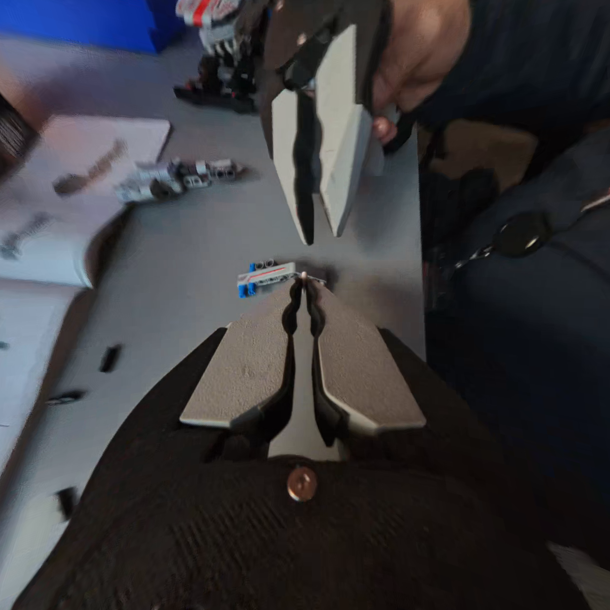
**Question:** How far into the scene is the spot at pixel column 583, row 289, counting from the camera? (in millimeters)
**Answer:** 153 millimeters

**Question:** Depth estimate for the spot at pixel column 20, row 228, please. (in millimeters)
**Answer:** 188 millimeters

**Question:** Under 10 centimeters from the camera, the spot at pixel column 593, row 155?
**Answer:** no

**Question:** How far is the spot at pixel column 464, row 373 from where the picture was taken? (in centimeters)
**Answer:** 21.8 centimeters

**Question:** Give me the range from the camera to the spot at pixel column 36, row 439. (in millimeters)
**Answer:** 154 millimeters

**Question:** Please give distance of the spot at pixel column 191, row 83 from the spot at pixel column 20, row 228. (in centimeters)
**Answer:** 20.3 centimeters

